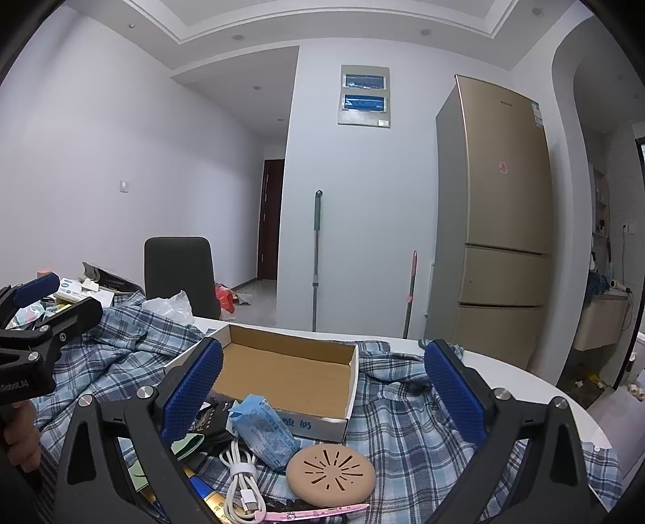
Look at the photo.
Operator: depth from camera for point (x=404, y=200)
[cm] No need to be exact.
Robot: 137 cm
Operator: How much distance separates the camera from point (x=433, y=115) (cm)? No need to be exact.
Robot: 125 cm
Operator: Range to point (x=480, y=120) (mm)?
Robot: 781 mm
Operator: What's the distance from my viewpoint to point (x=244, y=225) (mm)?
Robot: 3740 mm
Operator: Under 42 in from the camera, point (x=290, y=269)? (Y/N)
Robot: N
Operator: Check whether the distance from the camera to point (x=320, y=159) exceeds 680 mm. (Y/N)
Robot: Y
